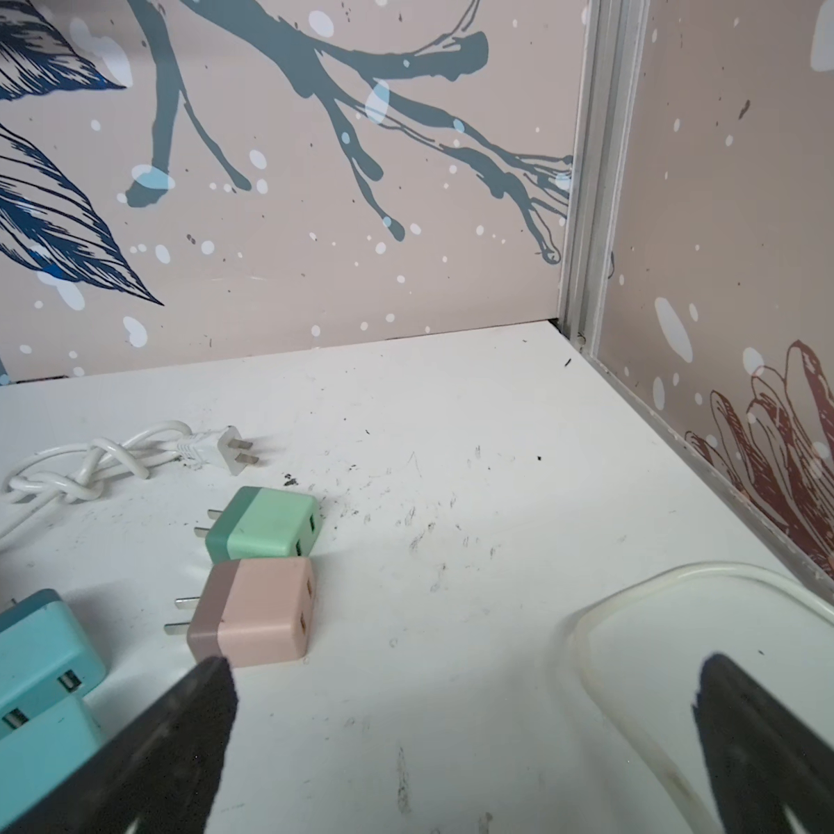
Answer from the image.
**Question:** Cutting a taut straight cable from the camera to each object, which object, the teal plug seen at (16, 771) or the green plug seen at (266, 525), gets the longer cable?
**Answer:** the green plug

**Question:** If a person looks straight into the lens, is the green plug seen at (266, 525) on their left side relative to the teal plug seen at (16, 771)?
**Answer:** yes

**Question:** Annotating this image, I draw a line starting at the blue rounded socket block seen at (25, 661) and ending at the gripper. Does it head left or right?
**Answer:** right

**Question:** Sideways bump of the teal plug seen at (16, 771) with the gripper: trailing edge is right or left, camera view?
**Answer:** right

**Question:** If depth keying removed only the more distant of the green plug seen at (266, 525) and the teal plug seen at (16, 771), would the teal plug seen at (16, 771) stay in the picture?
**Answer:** yes

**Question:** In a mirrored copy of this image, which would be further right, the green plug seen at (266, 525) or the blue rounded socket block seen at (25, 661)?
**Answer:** the blue rounded socket block

